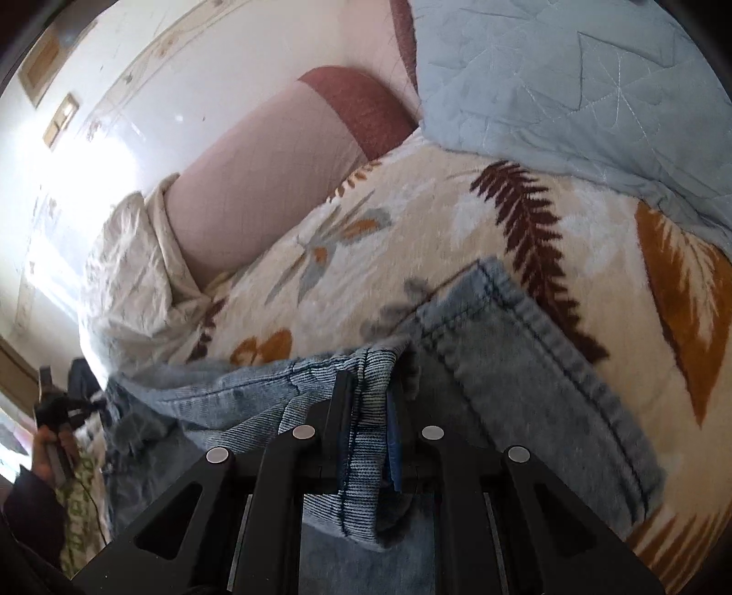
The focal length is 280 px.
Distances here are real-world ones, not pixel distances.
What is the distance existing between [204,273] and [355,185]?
0.293m

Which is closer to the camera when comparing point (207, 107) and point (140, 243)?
point (140, 243)

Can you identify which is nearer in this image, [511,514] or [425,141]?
[511,514]

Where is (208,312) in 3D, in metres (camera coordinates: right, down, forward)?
(-0.239, 0.011, 0.386)

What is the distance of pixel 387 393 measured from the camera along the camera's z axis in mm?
100

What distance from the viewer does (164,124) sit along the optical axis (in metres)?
0.459

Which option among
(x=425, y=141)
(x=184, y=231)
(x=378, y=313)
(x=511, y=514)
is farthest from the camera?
(x=184, y=231)

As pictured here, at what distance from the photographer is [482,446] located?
0.107m

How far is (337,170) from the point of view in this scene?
399 mm

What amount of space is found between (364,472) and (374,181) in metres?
0.346

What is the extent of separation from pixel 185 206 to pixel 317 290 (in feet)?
1.088

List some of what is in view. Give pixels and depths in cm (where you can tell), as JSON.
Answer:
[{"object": "cream leaf-print blanket", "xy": [412, 238], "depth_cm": 23.5}, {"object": "pink bolster", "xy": [256, 173], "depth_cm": 38.4}, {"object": "pale blue quilt", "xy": [572, 78]}]

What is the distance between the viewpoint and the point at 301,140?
0.373 m

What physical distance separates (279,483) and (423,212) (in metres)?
0.245

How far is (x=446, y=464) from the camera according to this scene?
0.203 ft

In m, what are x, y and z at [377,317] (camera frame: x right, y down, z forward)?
(0.010, 0.008, 0.200)

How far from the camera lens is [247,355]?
0.262 m

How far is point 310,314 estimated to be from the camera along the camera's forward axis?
24.5 cm
